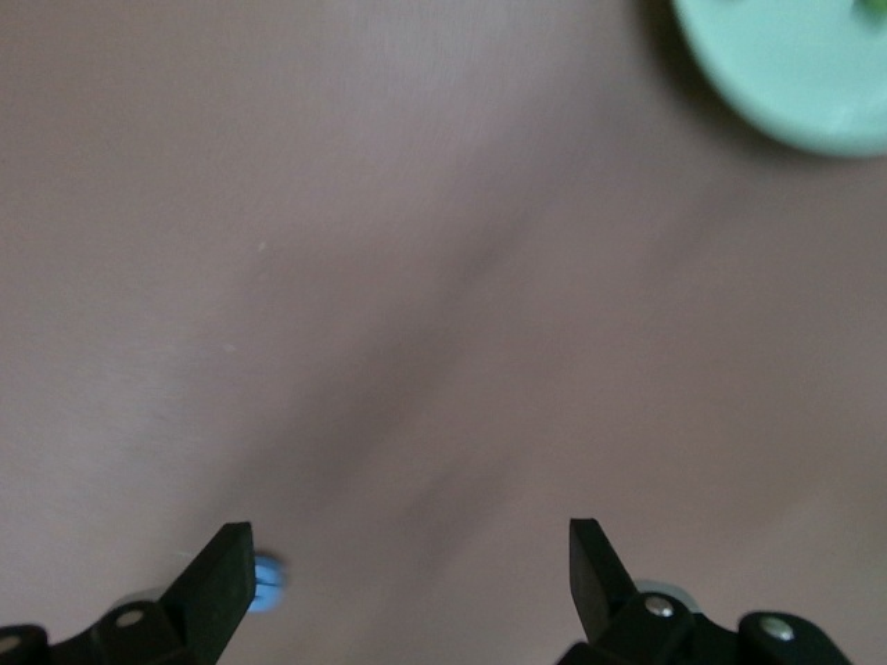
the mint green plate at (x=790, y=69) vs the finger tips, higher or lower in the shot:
higher
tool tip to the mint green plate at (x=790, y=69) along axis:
0.096 metres
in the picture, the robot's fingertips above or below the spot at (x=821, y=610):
above
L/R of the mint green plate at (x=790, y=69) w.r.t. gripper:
right
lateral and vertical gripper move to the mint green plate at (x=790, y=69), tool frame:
right: 0.167 metres, up: 0.170 metres
